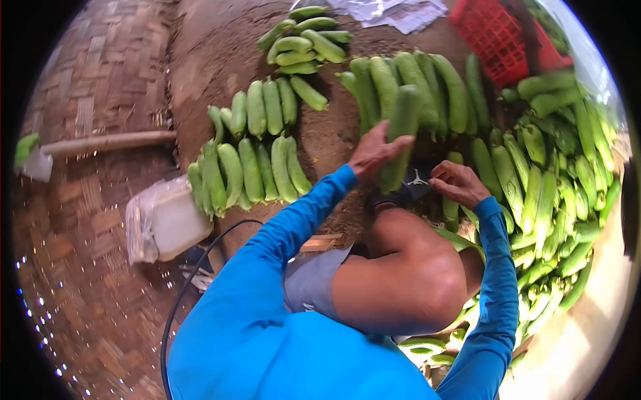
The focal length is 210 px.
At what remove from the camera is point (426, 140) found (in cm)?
54.3

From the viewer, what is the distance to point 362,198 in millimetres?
680

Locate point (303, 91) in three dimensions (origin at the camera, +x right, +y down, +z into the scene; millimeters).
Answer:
(-70, -382, 586)

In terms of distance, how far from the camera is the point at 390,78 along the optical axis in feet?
1.386

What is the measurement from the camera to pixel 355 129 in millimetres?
615

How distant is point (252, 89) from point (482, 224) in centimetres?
71.2

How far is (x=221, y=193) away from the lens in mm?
578

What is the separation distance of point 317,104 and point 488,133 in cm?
55.0

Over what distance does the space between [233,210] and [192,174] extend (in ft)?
0.841

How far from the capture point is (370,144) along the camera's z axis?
366 mm

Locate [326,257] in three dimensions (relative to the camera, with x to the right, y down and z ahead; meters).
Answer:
(0.003, 0.094, 0.391)

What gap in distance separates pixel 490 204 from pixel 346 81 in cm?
50.6

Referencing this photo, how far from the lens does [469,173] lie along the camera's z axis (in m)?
0.303

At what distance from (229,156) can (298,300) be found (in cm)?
48.7

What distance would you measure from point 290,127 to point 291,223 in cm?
42.7

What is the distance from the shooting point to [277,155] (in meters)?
0.616

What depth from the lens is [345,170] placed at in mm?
363

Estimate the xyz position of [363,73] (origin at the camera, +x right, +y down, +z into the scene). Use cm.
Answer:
(10.5, -37.0, 46.3)
